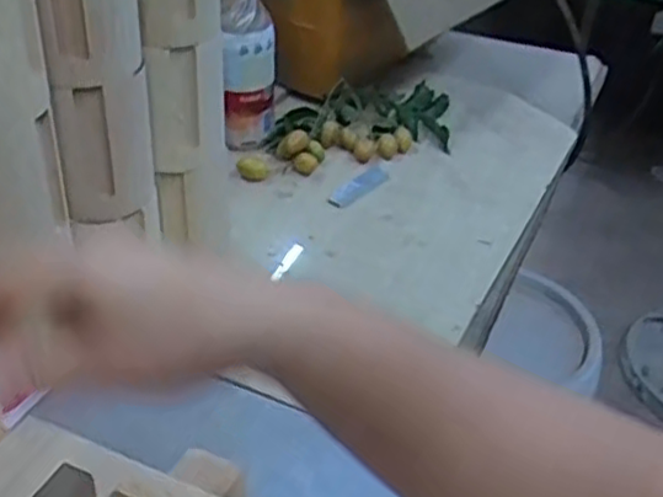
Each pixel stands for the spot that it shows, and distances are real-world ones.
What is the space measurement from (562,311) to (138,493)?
32.12 inches

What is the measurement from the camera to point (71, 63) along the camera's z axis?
19.07 inches

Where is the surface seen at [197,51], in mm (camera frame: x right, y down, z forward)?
(-94, -139, 564)

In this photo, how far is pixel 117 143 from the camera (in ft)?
1.740

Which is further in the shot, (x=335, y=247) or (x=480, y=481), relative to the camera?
(x=335, y=247)

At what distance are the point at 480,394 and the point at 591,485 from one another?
0.052 metres

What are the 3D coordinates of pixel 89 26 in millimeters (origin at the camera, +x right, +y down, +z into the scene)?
(-144, -132, 477)

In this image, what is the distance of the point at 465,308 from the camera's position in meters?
0.641

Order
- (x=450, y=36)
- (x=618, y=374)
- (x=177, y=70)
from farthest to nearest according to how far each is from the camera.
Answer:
(x=618, y=374), (x=450, y=36), (x=177, y=70)

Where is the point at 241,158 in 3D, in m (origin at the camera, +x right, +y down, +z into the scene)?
(-0.089, -0.090, 0.796)

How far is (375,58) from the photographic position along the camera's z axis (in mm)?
863

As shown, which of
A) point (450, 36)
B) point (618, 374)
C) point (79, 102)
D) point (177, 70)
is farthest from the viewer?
point (618, 374)

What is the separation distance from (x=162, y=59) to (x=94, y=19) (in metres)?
0.082

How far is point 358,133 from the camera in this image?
0.832 metres

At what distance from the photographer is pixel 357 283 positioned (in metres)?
0.681

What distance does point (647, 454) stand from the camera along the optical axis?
0.310 metres

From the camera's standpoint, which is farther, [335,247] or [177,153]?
[335,247]

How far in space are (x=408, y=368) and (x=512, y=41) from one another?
2.966ft

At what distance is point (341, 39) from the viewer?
2.855 ft

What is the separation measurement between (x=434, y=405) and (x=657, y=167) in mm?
2086

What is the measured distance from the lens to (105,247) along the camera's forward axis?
0.289 m

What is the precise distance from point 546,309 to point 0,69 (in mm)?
864
